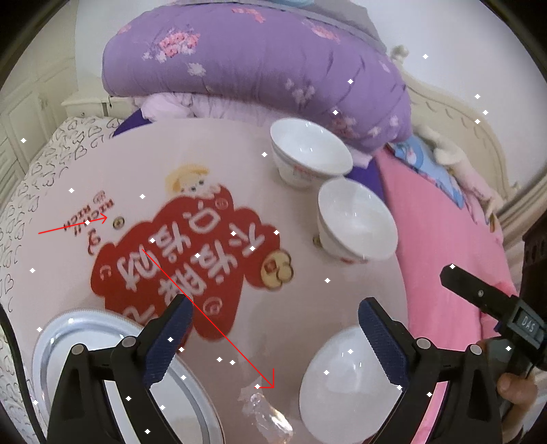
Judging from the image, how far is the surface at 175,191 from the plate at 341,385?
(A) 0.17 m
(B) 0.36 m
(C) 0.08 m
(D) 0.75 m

(B) 0.36 m

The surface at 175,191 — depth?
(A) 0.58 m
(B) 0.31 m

(B) 0.31 m

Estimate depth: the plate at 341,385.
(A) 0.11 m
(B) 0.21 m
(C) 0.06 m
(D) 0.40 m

(B) 0.21 m

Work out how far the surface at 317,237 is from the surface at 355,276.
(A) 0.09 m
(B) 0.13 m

(A) 0.09 m

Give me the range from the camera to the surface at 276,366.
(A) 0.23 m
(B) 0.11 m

(A) 0.23 m

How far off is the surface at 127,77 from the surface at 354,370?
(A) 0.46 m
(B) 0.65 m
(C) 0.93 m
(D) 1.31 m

(C) 0.93 m

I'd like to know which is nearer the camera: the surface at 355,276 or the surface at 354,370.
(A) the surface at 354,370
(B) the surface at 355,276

(A) the surface at 354,370

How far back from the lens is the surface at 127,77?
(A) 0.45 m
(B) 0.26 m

(A) 0.45 m

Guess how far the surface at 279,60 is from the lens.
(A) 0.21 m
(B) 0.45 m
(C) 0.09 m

(B) 0.45 m

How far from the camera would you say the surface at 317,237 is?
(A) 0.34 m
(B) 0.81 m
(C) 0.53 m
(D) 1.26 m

(A) 0.34 m

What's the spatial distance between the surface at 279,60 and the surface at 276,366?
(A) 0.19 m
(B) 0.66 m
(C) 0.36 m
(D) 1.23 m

(B) 0.66 m

